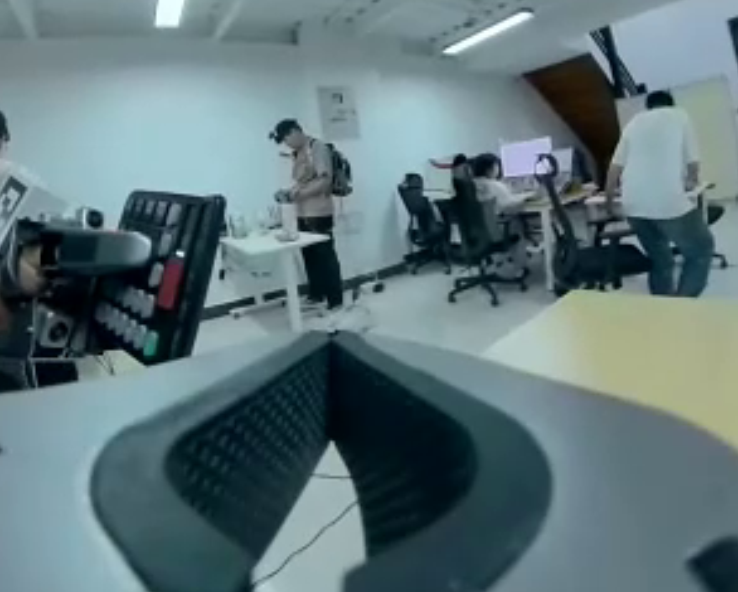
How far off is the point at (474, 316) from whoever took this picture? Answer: Around 305 cm
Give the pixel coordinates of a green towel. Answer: Can't see any green towel
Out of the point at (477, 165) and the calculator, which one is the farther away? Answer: The point at (477, 165)
